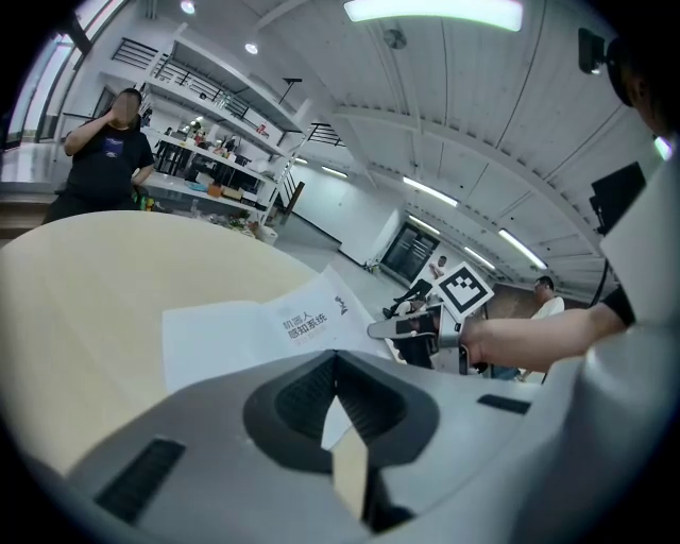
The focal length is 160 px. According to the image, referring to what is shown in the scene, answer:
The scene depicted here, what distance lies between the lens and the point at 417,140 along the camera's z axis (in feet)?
6.725

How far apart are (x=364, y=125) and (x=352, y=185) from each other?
97.91 inches

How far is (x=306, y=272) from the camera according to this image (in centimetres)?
60.5

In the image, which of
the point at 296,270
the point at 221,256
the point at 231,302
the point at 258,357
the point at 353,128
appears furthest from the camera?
the point at 353,128

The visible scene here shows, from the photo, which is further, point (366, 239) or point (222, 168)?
point (366, 239)

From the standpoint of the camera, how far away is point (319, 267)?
354.3 cm

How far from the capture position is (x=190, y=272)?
27.1 centimetres

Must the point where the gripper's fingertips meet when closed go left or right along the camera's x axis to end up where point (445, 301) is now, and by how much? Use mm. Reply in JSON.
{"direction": "right", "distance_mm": 133}

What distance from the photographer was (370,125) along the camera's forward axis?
2.311m

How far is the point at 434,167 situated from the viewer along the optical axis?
97.73 inches

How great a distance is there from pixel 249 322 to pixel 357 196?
17.507ft

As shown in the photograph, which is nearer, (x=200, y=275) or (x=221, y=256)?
(x=200, y=275)

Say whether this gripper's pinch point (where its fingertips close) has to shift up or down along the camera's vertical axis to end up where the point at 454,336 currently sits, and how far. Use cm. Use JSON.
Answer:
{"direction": "down", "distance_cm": 2.6}

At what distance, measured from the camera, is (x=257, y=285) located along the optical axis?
0.369m

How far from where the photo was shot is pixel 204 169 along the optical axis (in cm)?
269.3

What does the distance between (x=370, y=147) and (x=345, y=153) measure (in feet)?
4.653

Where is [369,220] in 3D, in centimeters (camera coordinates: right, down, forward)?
(100.2, -163.6, 488.3)

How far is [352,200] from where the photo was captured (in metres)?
4.957

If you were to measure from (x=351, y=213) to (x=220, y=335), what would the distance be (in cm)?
528.3

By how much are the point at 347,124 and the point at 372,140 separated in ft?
1.998

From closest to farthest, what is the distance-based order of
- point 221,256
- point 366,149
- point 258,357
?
point 258,357 < point 221,256 < point 366,149

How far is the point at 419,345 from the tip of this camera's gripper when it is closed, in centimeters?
17.9

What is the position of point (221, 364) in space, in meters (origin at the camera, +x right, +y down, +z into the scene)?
(-0.154, 0.124, 0.168)

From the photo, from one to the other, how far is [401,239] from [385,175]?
2.243 metres

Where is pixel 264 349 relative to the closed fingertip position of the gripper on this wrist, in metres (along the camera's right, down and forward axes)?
(-0.123, 0.068, 0.116)

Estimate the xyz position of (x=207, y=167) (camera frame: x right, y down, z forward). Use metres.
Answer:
(-3.003, -2.434, 2.714)

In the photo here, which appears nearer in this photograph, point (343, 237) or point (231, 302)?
point (231, 302)
